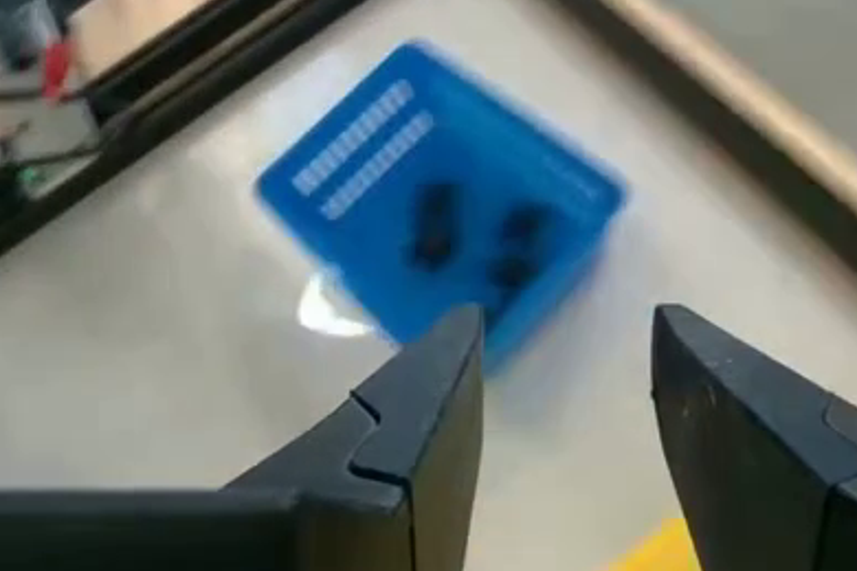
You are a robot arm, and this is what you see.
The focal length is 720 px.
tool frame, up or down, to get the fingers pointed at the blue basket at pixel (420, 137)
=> Down
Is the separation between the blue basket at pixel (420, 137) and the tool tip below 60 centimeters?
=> Yes
